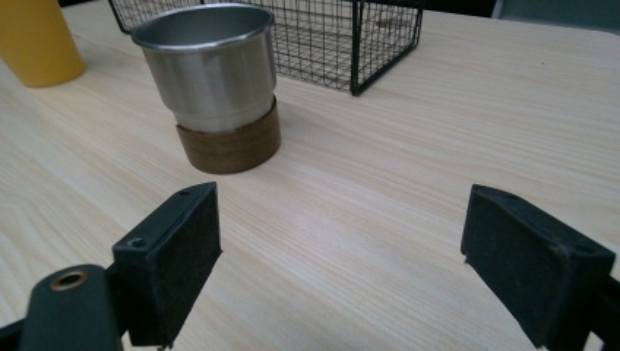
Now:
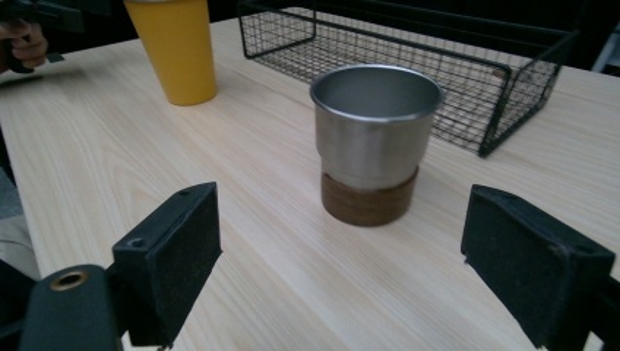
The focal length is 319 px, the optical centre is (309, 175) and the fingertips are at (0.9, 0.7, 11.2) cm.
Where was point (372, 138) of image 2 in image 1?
[210, 70]
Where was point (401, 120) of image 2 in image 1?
[232, 41]
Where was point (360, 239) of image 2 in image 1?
[225, 186]
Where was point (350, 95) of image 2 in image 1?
[184, 33]
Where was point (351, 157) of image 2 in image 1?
[196, 97]
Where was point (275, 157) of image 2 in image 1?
[145, 124]
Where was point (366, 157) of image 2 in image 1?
[211, 93]
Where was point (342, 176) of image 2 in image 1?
[198, 123]
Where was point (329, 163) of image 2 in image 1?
[178, 111]
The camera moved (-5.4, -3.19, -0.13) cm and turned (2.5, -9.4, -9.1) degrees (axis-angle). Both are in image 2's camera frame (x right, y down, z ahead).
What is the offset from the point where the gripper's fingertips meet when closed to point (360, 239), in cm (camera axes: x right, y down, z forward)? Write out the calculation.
Match in image 1: (225, 186)
Lens distortion: small
With the camera's turn undone = (225, 186) rotated by (-2.5, 9.4, 9.1) degrees = (277, 190)
Shift in x = 277 - 360 = -83 px
Pixels from centre = 277 - 309 = -32 px
Depth = (focal length · move right - pixels from centre · move ahead) / shift = (319 · (-5.4) - (-32) · (-0.13)) / (-83) = (-1722.6 - 4.16) / (-83) = -1726.76 / (-83) = 20.8 cm
Right of the camera = (x - centre x) · depth / focal length = (360 - 309) · 20.8 / 319 = 3.3 cm
Down from the camera = (y - centre y) · depth / focal length = (239 - 175) · 20.8 / 319 = 4.2 cm
Offset = (right, down, depth) - fingertips = (3.3, 4.2, 20.8) - (0.9, 0.7, 11.2) = (2.4, 3.5, 9.6) cm
Between the fingers? no
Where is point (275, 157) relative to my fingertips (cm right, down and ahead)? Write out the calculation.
Match in image 1: (145, 124)
Lens distortion: small
With the camera's turn undone = (145, 124) rotated by (-2.5, 9.4, 9.1) degrees = (215, 121)
Shift in x = 215 - 275 = -60 px
Pixels from centre = 215 - 309 = -94 px
Depth = (focal length · move right - pixels from centre · move ahead) / shift = (319 · (-5.4) - (-94) · (-0.13)) / (-60) = (-1722.6 - 12.22) / (-60) = -1734.82 / (-60) = 28.9 cm
Right of the camera = (x - centre x) · depth / focal length = (275 - 309) · 28.9 / 319 = -3.1 cm
Down from the camera = (y - centre y) · depth / focal length = (157 - 175) · 28.9 / 319 = -1.6 cm
Offset = (right, down, depth) - fingertips = (-3.1, -1.6, 28.9) - (0.9, 0.7, 11.2) = (-4.0, -2.3, 17.7) cm
Between the fingers? no
